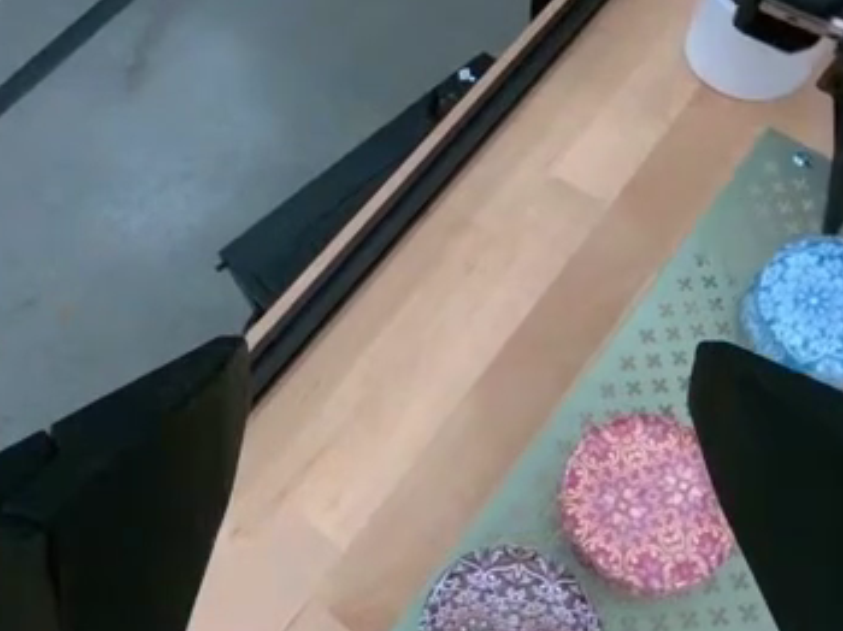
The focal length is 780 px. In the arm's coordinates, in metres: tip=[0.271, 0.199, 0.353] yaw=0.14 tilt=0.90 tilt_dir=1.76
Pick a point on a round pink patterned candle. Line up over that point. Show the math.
Round pink patterned candle: pixel (641, 516)
Going straight down, the gripper lands at: (460, 577)
Offset right in the picture: about 0.066 m
Offset up in the picture: about 0.020 m
Picture right, in the arm's axes = (cos(yaw), sin(yaw)) = (cos(0.14), sin(0.14)) = (0.990, 0.140)
Picture up, in the arm's axes = (-sin(yaw), cos(yaw)) = (-0.140, 0.990)
Move = offset right * picture right + offset up * picture up = 0.066 * (0.990, 0.140) + 0.020 * (-0.140, 0.990) = (0.063, 0.029) m
New position = tip + move = (0.271, 0.199) + (0.063, 0.029) = (0.334, 0.228) m
Length of the move = sqrt(0.063^2 + 0.029^2) = 0.069 m
Lined up before moving (within 0.02 m)? 0.069 >= 0.02, so no
